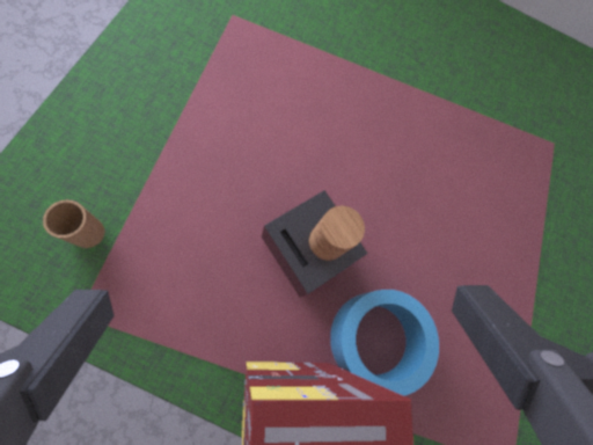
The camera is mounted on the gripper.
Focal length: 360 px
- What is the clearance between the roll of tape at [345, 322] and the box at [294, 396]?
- 0.7 cm
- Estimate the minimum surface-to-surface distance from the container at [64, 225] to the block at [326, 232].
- 17.3 cm
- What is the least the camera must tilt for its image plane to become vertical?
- 72°
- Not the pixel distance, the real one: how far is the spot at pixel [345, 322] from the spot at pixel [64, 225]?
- 31.1 cm
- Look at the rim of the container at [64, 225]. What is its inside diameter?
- 3.4 cm
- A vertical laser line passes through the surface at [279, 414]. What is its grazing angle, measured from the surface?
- 90°
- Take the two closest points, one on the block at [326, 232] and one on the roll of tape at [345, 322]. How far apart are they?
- 3.4 cm
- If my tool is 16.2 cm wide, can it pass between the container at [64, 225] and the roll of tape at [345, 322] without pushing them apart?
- Yes
